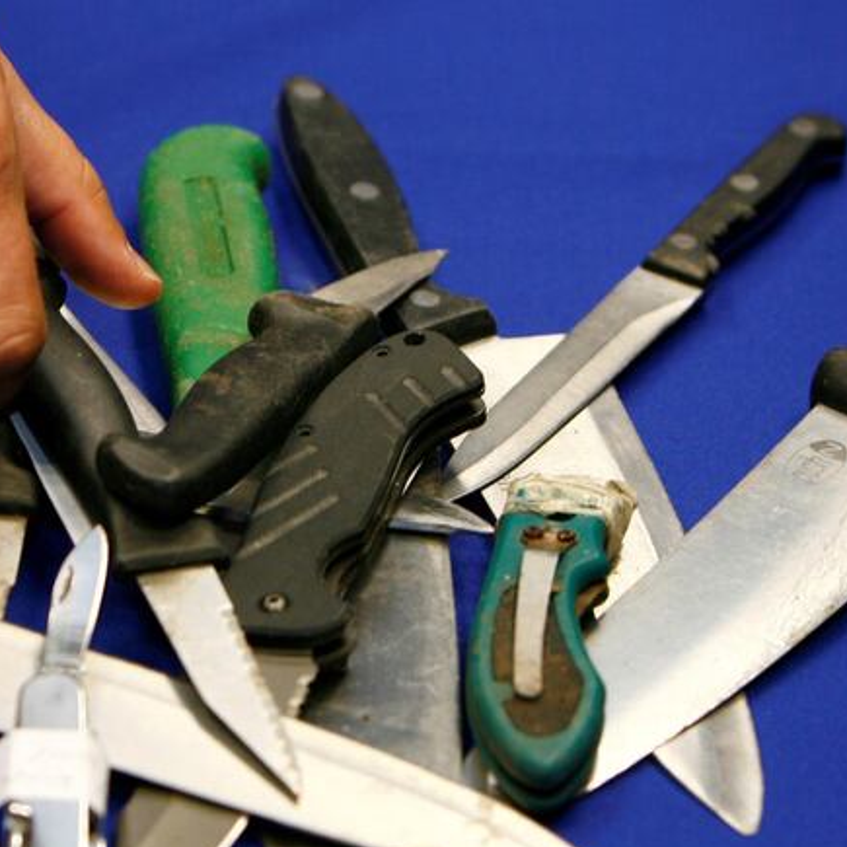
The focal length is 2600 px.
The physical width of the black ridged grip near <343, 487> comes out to 0.039 metres.
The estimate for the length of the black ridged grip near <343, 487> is 0.109 metres.
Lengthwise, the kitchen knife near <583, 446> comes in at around 0.305 metres.
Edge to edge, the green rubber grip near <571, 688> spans 0.038 metres.
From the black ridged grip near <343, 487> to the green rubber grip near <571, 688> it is 0.100 metres.
